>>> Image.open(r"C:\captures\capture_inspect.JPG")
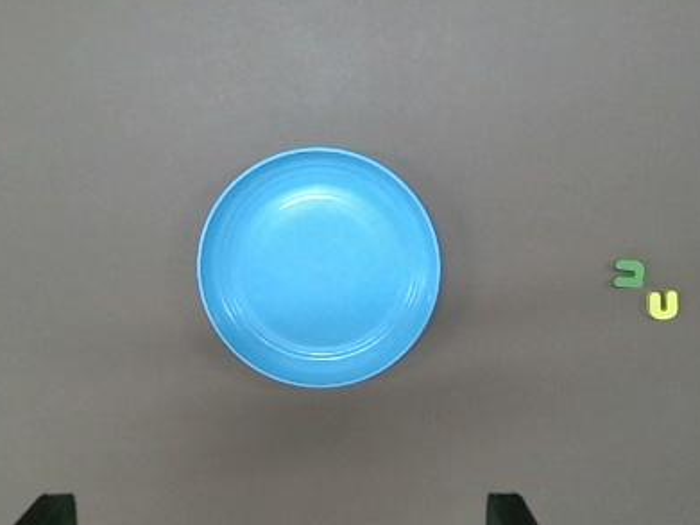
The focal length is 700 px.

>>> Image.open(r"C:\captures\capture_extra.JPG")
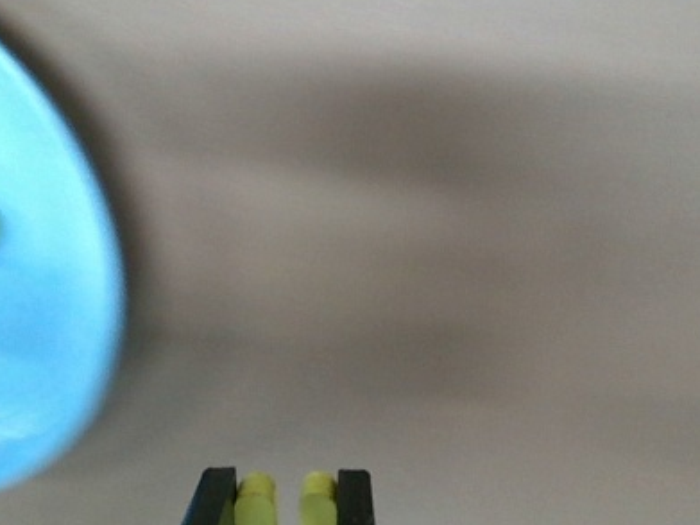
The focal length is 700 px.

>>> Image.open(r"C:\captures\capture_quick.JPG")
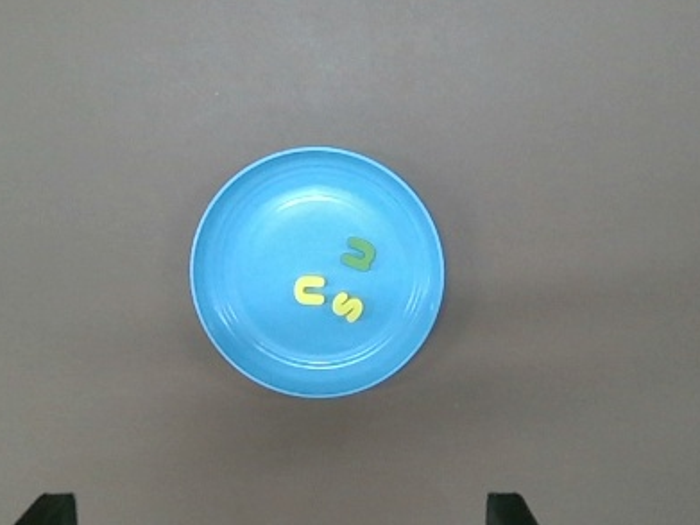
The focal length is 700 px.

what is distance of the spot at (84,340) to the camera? 57.0 centimeters.
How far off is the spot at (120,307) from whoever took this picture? 56.6 centimeters.
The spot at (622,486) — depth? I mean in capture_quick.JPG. 58.9 centimeters.
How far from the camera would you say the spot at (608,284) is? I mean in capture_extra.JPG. 23.3 centimeters.
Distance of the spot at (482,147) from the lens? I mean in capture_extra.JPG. 21.9 centimeters.
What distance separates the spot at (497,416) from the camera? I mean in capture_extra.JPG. 25.5 centimeters.
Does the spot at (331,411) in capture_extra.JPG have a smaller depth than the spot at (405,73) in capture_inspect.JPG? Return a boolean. True
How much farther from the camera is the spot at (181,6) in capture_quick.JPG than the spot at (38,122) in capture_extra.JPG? 31.5 centimeters.
